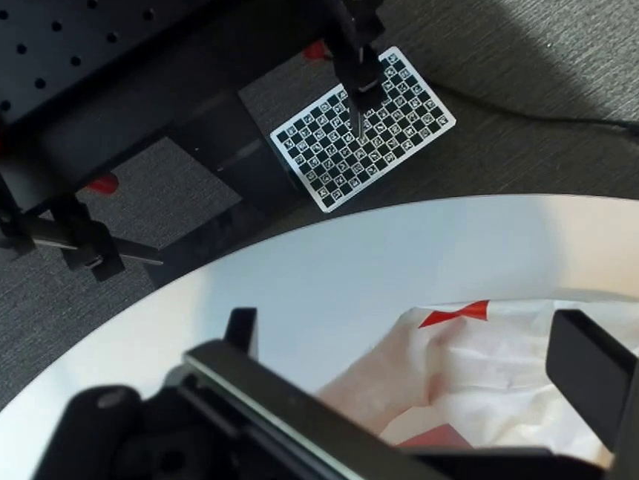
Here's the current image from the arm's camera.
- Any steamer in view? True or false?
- False.
